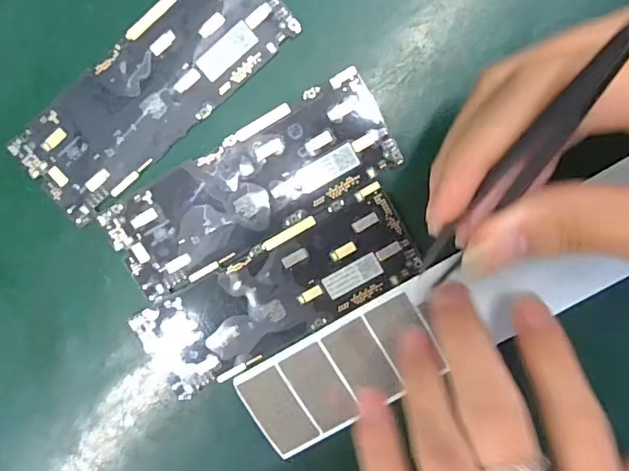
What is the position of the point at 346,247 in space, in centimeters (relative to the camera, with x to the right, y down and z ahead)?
(1.4, 0.5, 21.7)

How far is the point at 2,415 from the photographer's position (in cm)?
23.7

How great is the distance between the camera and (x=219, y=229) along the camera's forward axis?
0.22m

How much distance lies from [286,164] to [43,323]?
0.431 feet

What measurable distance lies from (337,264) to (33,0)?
16.6cm

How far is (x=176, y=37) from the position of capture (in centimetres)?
20.4

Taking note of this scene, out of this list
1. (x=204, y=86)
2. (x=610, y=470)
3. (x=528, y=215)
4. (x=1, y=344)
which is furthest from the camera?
(x=1, y=344)

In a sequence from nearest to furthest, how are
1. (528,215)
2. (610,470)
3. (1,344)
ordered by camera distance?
(528,215), (610,470), (1,344)

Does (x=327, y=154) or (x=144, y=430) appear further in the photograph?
(x=144, y=430)

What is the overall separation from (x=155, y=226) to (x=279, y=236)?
54 mm

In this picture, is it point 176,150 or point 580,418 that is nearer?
point 580,418

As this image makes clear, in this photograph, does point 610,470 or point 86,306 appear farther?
point 86,306

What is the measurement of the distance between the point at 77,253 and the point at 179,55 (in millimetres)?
96

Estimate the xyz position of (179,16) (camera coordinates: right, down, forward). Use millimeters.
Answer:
(-54, -88, 203)

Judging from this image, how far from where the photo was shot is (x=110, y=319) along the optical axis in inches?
8.84

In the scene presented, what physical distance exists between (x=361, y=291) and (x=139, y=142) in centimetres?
11.3

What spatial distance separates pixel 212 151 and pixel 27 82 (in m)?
0.08

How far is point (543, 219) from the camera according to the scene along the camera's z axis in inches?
5.67

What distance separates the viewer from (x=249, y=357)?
0.740 ft

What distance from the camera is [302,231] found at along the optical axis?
21.6 cm

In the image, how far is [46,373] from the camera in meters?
0.23

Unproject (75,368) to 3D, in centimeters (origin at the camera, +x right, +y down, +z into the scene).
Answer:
(-10.8, 6.1, 23.0)

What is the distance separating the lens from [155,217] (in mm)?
217
